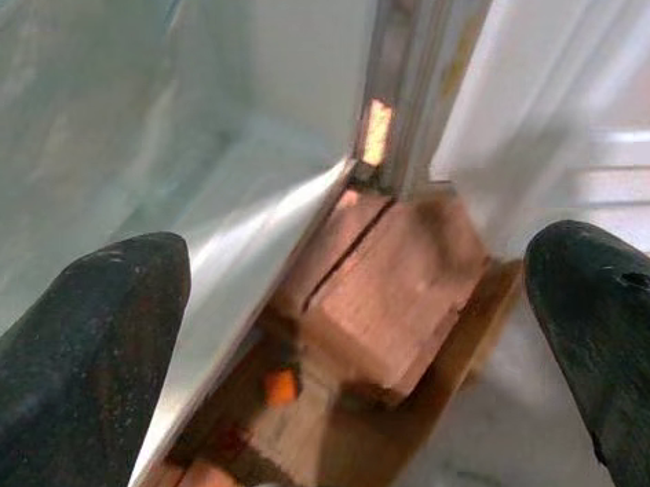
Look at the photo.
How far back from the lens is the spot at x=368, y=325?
413 millimetres.

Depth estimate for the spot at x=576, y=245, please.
87 millimetres.

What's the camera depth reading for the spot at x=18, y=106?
226 millimetres.

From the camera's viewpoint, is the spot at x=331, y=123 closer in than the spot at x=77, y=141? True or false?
False.

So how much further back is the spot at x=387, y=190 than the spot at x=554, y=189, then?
163 millimetres.

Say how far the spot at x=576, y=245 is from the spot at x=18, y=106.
223 millimetres.

